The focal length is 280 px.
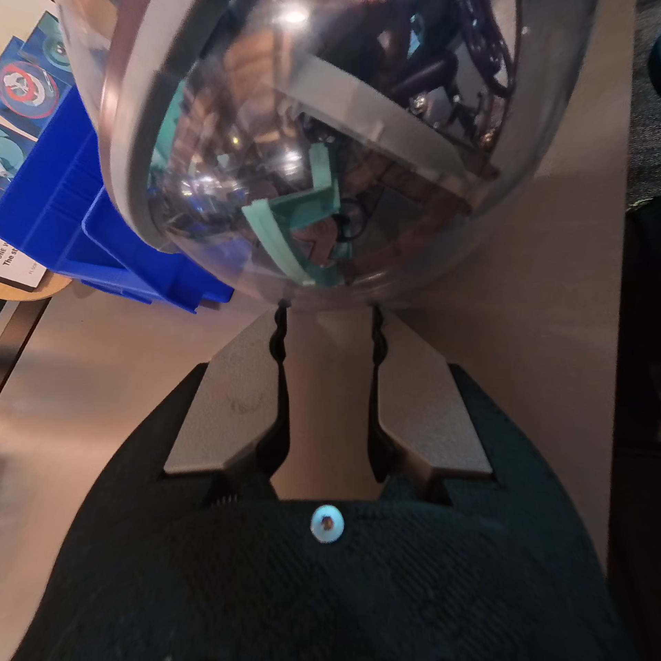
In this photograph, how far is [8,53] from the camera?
269 mm

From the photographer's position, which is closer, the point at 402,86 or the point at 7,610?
the point at 402,86

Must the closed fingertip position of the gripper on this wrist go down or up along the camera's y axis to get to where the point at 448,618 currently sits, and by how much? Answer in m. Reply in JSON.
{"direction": "down", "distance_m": 0.056}

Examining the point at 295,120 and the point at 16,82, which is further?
the point at 16,82

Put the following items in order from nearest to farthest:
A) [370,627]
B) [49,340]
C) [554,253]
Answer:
[370,627] → [554,253] → [49,340]

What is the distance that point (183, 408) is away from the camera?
7.7 cm

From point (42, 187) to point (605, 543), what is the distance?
1.464ft

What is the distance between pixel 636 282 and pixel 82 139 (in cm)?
51.5

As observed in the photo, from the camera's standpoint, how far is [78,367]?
29.5 centimetres

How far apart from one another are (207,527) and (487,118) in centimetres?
9.1

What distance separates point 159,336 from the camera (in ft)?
0.819

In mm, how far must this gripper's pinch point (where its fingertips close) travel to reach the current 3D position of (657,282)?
271

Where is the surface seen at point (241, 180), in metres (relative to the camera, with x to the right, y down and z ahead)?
(-0.021, -0.035, 0.065)

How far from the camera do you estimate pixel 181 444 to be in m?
0.067

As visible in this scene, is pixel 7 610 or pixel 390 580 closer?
pixel 390 580

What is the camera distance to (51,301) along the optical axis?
0.387 metres

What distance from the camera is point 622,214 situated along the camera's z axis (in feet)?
0.410

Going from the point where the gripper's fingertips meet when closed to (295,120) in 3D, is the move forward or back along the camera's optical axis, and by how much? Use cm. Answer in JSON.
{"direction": "back", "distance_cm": 10.4}

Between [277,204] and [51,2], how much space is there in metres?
0.467

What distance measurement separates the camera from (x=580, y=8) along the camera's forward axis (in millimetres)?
47

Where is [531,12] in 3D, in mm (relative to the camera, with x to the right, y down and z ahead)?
(33, -52, 45)

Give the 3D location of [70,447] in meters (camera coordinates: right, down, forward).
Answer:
(-0.239, 0.107, 0.254)

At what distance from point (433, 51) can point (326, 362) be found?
5.50 inches

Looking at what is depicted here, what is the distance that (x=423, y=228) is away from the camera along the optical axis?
0.064 m

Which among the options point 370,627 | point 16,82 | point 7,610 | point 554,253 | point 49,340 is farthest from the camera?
point 49,340

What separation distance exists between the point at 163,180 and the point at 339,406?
0.126m

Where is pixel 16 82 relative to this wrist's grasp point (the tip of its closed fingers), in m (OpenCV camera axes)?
(-0.308, -0.228, 0.119)
